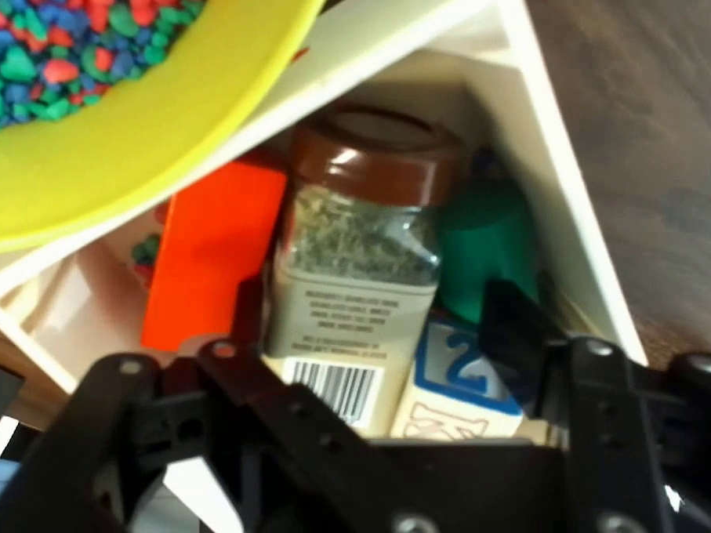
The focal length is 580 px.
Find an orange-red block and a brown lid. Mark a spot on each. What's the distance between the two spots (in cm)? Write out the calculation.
Orange-red block: pixel (211, 259), depth ≈ 16.0 cm
Brown lid: pixel (381, 162), depth ≈ 13.6 cm
Difference in the image plane ≈ 4.9 cm
Depth difference = 16.0 - 13.6 = 2.4 cm
Total distance = sqrt(difference in the image plane^2 + depth difference^2) = sqrt(4.9^2 + 2.4^2) = 5.5 cm
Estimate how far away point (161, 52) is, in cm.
13.1
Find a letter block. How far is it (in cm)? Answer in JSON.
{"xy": [454, 385], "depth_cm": 15.8}
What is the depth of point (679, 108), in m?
0.177
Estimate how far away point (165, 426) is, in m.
0.113
